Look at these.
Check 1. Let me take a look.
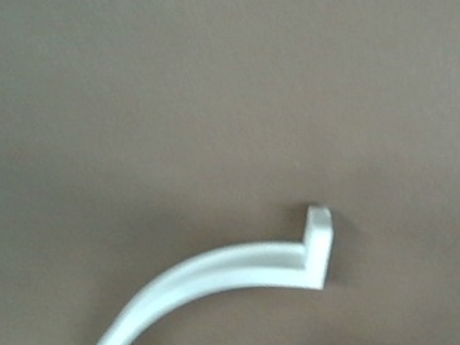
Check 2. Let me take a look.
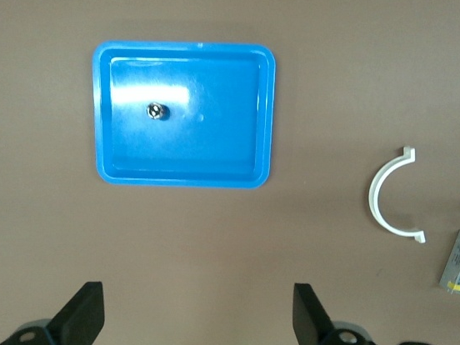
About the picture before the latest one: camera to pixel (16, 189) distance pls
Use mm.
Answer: 247 mm
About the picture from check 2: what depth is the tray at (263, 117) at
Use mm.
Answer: 618 mm
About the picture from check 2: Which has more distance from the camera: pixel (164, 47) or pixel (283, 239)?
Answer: pixel (283, 239)
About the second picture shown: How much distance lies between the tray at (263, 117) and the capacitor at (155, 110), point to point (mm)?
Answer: 200 mm
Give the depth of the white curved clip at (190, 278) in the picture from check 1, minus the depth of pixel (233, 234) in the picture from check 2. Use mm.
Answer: -449 mm
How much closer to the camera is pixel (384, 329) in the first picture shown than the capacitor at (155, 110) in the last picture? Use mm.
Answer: 340 mm
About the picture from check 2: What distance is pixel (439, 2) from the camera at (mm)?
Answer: 607 mm
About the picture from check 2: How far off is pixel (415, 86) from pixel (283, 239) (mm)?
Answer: 393 mm
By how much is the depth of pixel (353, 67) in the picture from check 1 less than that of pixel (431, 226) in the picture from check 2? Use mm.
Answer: 460 mm
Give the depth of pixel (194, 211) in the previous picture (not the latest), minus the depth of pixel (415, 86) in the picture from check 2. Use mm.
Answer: -392 mm
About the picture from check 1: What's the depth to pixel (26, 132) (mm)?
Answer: 242 mm
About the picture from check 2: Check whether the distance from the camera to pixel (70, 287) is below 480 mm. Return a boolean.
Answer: false
